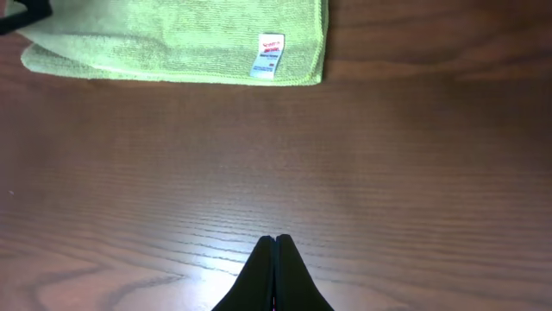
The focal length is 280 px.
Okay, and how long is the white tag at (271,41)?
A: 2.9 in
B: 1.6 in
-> B
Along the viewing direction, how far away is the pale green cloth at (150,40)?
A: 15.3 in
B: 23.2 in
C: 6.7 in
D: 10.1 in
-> D
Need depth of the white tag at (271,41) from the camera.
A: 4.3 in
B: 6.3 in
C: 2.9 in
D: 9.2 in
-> D
